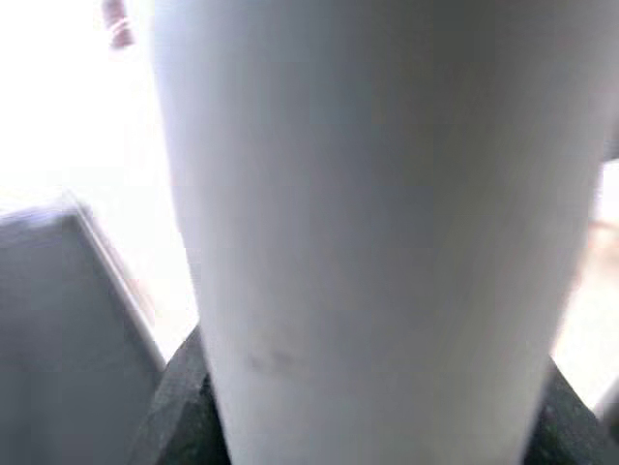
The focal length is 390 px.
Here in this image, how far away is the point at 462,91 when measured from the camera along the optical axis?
38 millimetres

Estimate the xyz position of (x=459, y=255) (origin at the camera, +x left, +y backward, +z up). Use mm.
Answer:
(-17, -45, -3)

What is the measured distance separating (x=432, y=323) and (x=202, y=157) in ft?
0.112

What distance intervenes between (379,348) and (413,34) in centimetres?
3.6

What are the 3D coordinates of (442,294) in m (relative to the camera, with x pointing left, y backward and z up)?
(-0.016, -0.046, -0.008)

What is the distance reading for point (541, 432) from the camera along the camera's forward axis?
62mm

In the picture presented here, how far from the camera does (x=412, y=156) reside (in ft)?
0.132

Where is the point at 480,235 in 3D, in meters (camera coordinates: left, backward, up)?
(-0.019, -0.044, -0.001)

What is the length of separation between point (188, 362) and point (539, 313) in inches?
2.14

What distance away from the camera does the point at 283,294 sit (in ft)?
0.160

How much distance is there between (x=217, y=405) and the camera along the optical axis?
0.064 meters

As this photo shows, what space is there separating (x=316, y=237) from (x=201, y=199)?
0.016 m

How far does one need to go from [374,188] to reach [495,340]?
0.091 ft

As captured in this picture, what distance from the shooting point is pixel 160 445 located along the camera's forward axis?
5.6cm

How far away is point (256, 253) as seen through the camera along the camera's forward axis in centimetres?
4.8

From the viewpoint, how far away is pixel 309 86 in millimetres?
38

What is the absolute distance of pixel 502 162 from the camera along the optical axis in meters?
0.041
